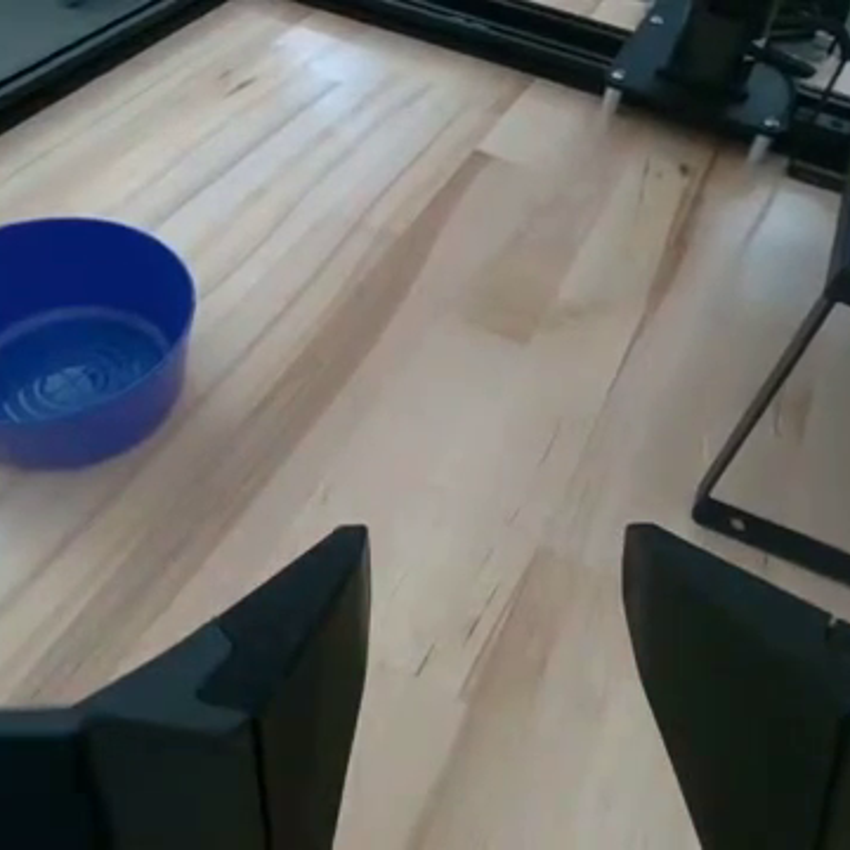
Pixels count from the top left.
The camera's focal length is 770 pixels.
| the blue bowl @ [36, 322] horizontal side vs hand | Left |
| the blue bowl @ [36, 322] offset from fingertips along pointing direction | 10 inches |
